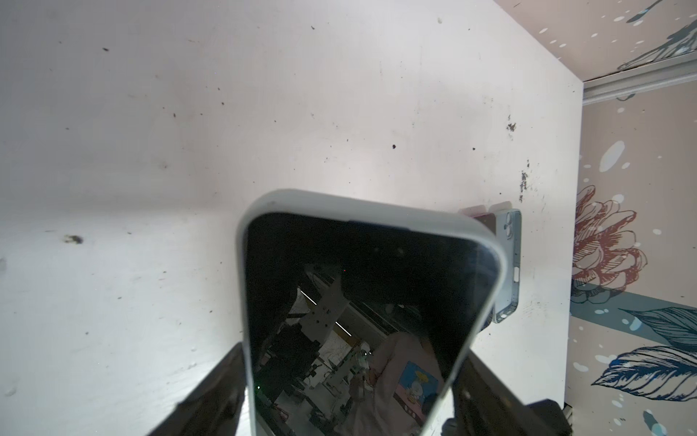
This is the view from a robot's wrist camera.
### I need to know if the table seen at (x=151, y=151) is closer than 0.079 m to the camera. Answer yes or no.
no

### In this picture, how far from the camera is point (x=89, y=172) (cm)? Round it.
approx. 12 cm

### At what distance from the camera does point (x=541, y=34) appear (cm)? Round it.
approx. 41 cm

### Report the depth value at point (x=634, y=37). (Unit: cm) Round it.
approx. 42 cm

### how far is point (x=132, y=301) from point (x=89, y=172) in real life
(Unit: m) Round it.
approx. 0.06 m

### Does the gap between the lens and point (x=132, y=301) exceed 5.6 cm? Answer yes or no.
yes

